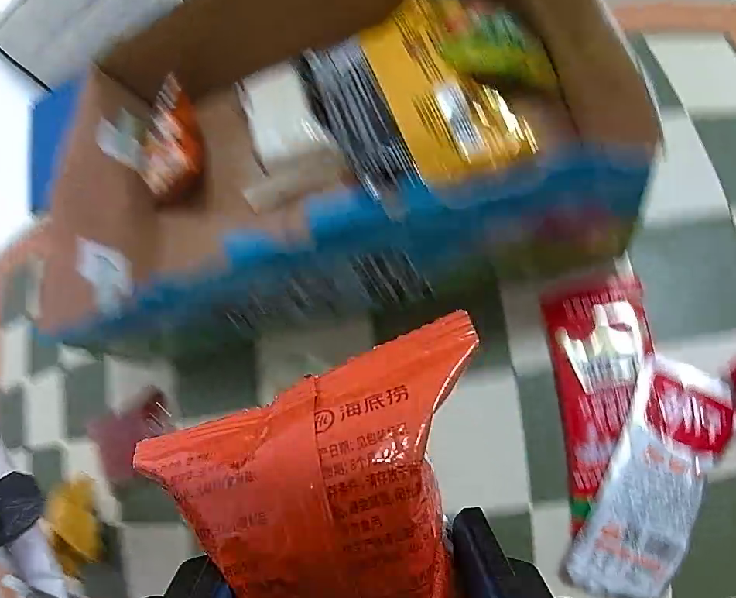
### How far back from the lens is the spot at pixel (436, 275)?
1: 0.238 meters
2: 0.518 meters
1

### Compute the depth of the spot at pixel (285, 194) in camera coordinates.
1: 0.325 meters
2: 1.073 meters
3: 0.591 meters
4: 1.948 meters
1

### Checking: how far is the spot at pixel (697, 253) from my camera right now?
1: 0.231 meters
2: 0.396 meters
1

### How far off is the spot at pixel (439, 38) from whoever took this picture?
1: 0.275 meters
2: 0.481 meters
1

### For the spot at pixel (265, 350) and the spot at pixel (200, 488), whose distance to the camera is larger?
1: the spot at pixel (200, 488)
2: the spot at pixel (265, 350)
2

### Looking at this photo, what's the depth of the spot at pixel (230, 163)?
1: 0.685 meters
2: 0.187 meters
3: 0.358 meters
3

